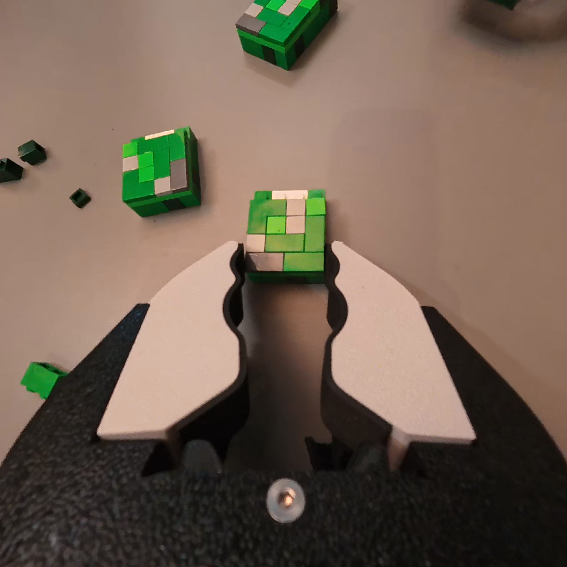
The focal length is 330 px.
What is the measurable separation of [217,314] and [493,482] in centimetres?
6.7

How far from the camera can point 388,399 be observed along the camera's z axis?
0.07 metres

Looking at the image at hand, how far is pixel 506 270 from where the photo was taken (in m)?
0.13

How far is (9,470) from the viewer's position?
0.06 m

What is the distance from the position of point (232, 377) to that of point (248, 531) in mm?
30

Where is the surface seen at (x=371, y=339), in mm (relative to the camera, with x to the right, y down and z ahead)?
(22, 14, 84)

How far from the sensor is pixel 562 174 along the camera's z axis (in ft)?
0.46

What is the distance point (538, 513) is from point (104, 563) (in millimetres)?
64

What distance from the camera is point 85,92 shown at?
0.641 ft

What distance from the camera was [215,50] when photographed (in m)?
0.19

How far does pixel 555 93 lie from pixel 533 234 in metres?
0.07

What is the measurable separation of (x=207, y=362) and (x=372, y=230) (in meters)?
0.10

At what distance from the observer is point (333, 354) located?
7.9 centimetres

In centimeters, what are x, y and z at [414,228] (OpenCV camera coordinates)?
(5.7, -2.4, 14.4)

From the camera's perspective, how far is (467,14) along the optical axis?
0.548ft

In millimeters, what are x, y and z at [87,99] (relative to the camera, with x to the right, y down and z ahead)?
(-117, -111, 194)

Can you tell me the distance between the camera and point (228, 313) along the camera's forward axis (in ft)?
0.30
